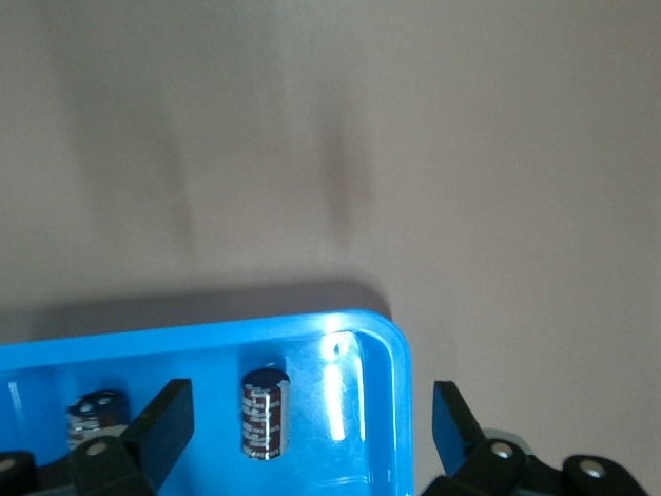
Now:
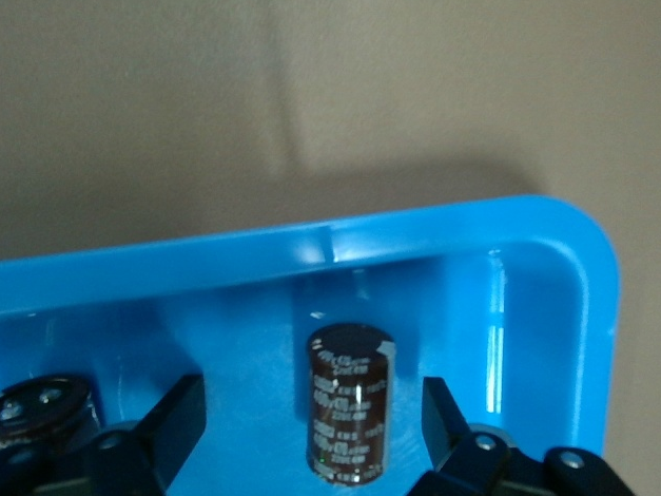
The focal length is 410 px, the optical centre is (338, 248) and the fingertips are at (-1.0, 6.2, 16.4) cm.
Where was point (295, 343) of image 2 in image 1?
[238, 378]
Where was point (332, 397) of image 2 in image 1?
[251, 409]
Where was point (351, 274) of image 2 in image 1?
[268, 345]
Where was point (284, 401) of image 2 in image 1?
[232, 412]
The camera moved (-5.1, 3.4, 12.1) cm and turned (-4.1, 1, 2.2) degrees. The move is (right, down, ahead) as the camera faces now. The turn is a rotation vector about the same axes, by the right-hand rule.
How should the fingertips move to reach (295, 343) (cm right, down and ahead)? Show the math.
Same point in image 1: (238, 378)
Lens distortion: small
Corrected for the turn = (238, 378) rotated by (4.1, -1, -2.2) degrees = (237, 351)
Disparity in x = 237 - 295 = -58 px
Pixels from centre = 237 - 338 = -101 px
Depth = (focal length * move right - pixels from centre * move ahead) / disparity = (410 * (-5.1) - (-101) * 12.1) / (-58) = (-2091 - (-1222.1)) / (-58) = -868.9 / (-58) = 15.0 cm
Right of the camera = (x - centre x) * depth / focal length = (295 - 338) * 15.0 / 410 = -1.6 cm
Down from the camera = (y - centre y) * depth / focal length = (343 - 248) * 15.0 / 410 = 3.5 cm
From the fingertips = (right, down, depth) - fingertips = (-1.6, 3.5, 15.0) - (-1.0, 6.2, 16.4) = (-0.6, -2.7, -1.4) cm
Would the fingertips close on that exact spot? no
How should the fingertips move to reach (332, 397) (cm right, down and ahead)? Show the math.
Same point in image 1: (251, 409)
Lens distortion: small
Corrected for the turn = (251, 409) rotated by (4.1, -1, -2.2) degrees = (251, 380)
Disparity in x = 251 - 332 = -81 px
Pixels from centre = 251 - 338 = -87 px
Depth = (focal length * move right - pixels from centre * move ahead) / disparity = (410 * (-5.1) - (-87) * 12.1) / (-81) = (-2091 - (-1052.7)) / (-81) = -1038.3 / (-81) = 12.8 cm
Right of the camera = (x - centre x) * depth / focal length = (332 - 338) * 12.8 / 410 = -0.2 cm
Down from the camera = (y - centre y) * depth / focal length = (397 - 248) * 12.8 / 410 = 4.7 cm
From the fingertips = (right, down, depth) - fingertips = (-0.2, 4.7, 12.8) - (-1.0, 6.2, 16.4) = (0.8, -1.5, -3.6) cm
Would the fingertips close on that exact spot? no
